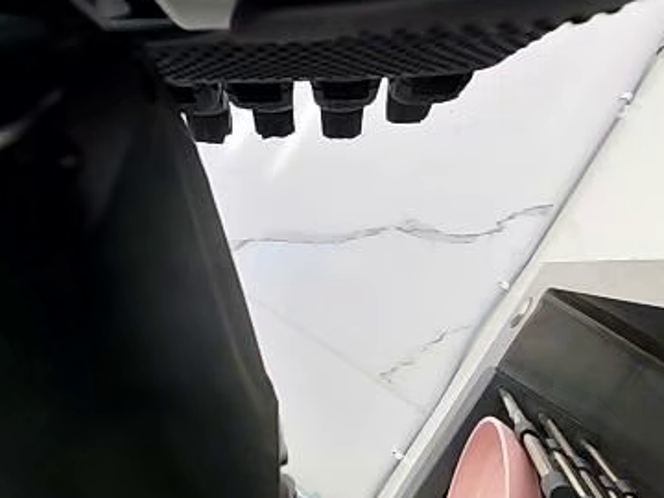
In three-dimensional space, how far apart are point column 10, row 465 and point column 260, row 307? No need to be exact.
561 mm

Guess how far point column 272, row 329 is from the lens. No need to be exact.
608 mm

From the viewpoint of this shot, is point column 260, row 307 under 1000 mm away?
yes

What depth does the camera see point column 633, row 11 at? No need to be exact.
539 mm

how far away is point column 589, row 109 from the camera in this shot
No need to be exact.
548 mm

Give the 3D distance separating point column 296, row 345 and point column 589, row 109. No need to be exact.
381 mm

